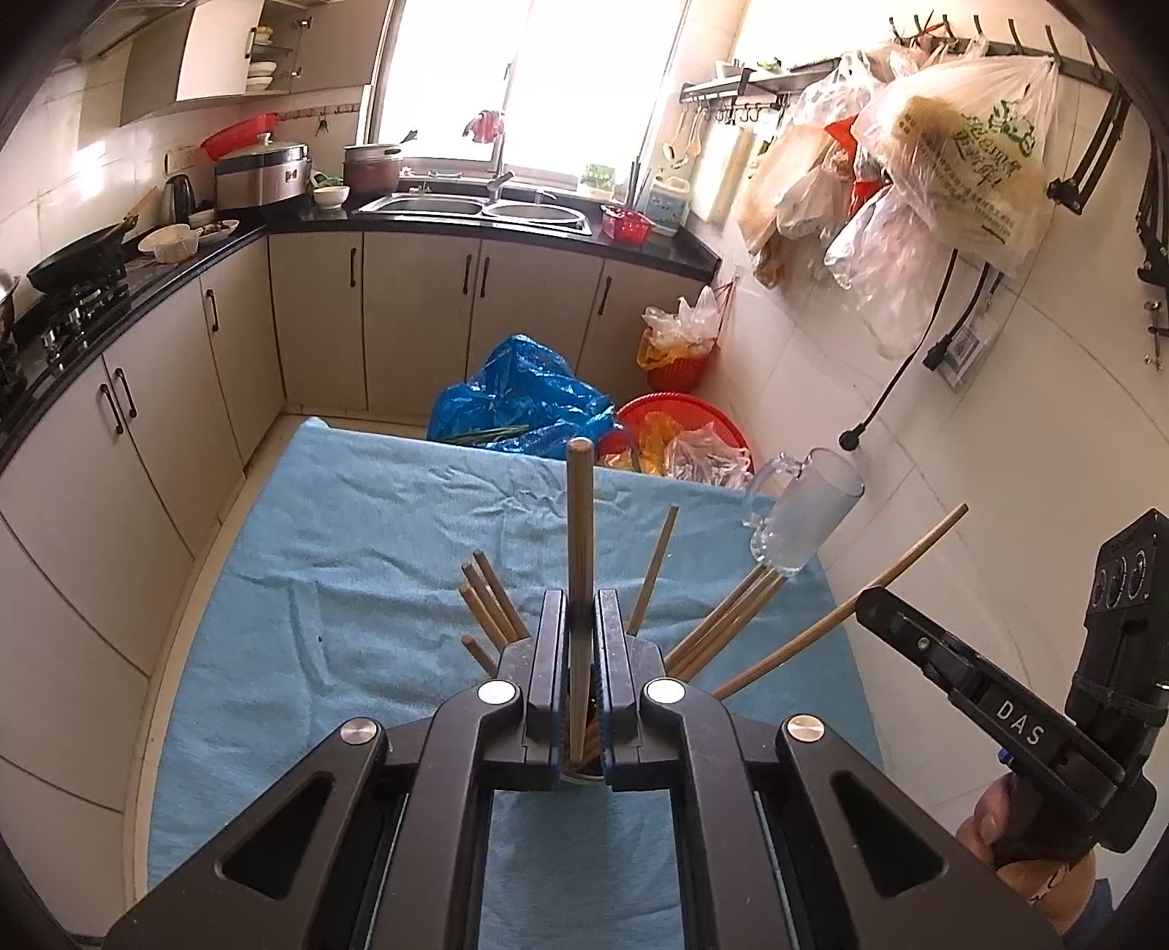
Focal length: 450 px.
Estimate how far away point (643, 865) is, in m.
0.26
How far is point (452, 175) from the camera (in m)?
1.45
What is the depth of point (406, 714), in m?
0.31
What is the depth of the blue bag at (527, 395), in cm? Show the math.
Real size ≈ 29.2 cm
Edge pixels: (456, 384), (614, 409)
Size in the image = √((614 - 456)² + (409 - 384)²) = 160 px
Depth = focal length · real size / size in the image = 450 · 29.2 / 160 = 82.1 cm
